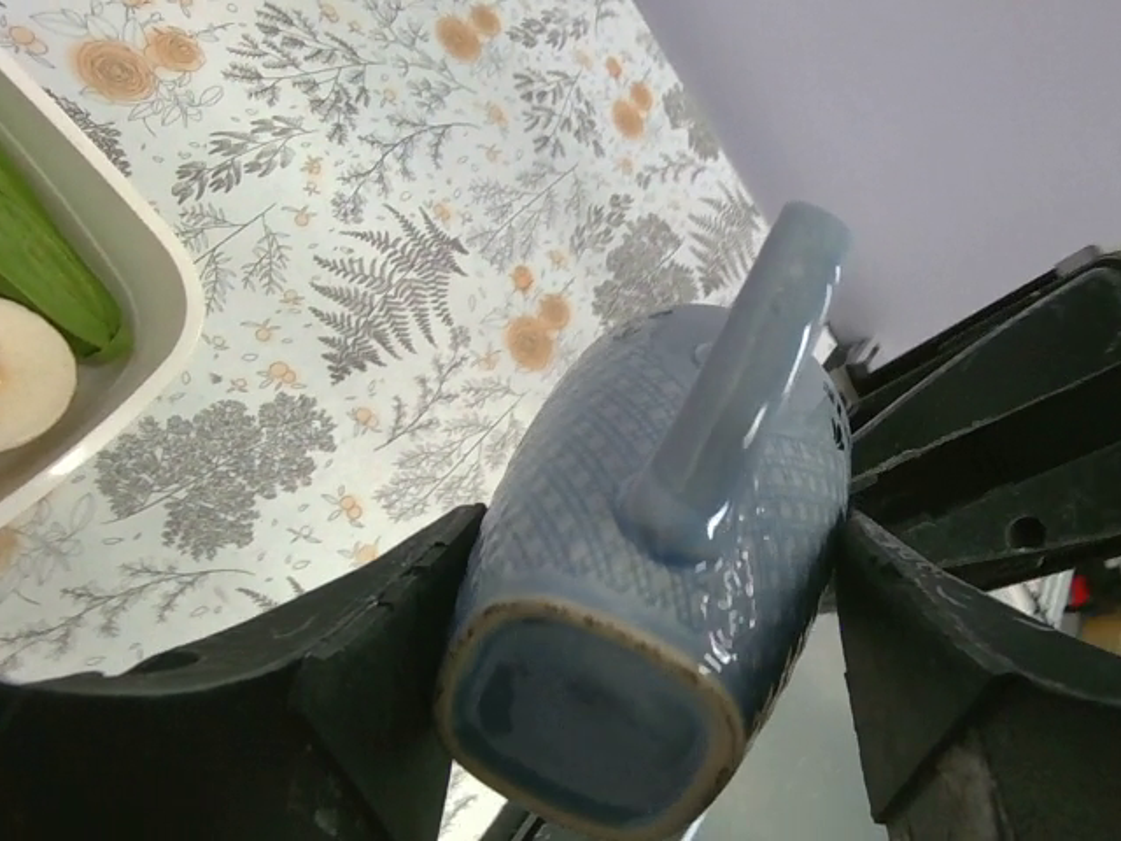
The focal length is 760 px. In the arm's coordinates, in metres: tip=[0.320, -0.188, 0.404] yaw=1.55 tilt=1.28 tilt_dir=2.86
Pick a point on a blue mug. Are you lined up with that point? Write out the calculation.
Blue mug: at (648, 573)
Going straight down, the gripper lands at: (654, 523)
Gap right in the image: about -0.032 m
Gap up in the image: about -0.015 m
Image right, in the arm's axes = (cos(yaw), sin(yaw)) = (cos(1.55), sin(1.55)) = (0.021, 1.000)
Image up, in the arm's axes = (-sin(yaw), cos(yaw)) = (-1.000, 0.021)
Move = gap right * image right + gap up * image up = -0.032 * (0.021, 1.000) + (-0.015) * (-1.000, 0.021) = (0.014, -0.032) m
Goal = tip + move = (0.320, -0.188) + (0.014, -0.032) = (0.334, -0.220) m
Length of the move = sqrt(0.014^2 + (-0.032)^2) = 0.035 m
Lined up (within 0.02 m)? 0.035 >= 0.02, so no
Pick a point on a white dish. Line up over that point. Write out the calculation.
White dish: at (118, 232)
Going straight down, the gripper lands at: (654, 523)
Gap right in the image: about -0.088 m
Gap up in the image: about 0.185 m
Image right, in the arm's axes = (cos(yaw), sin(yaw)) = (cos(1.55), sin(1.55)) = (0.021, 1.000)
Image up, in the arm's axes = (-sin(yaw), cos(yaw)) = (-1.000, 0.021)
Move = gap right * image right + gap up * image up = -0.088 * (0.021, 1.000) + 0.185 * (-1.000, 0.021) = (-0.187, -0.084) m
Goal = tip + move = (0.320, -0.188) + (-0.187, -0.084) = (0.133, -0.272) m
Length of the move = sqrt((-0.187)^2 + (-0.084)^2) = 0.205 m
Lined up before moving (within 0.02 m)? 0.205 >= 0.02, so no
